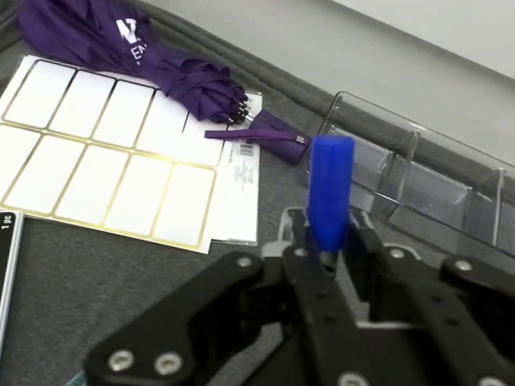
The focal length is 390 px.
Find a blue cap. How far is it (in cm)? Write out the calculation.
Pixel: (330, 188)
Edge pixels: (324, 251), (333, 135)
Apparent size = √((333 - 324)² + (251 - 135)²) = 116 px
Physical size ≈ 4.7 cm
Distance = focal length × physical size / apparent size = 390 × 4.7 / 116 = 15.8 cm
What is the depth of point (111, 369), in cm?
7.8
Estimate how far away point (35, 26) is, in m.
0.48
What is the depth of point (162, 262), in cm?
39.7
